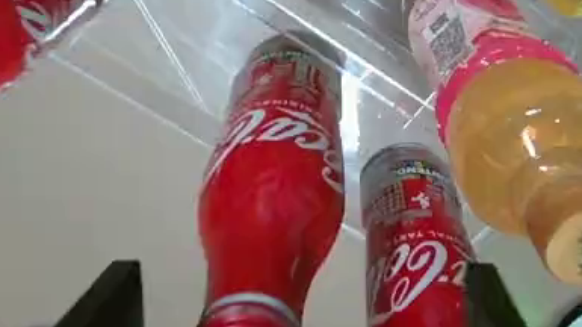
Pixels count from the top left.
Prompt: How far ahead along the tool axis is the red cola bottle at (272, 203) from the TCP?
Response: 1.1 inches

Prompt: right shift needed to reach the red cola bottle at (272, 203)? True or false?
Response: false

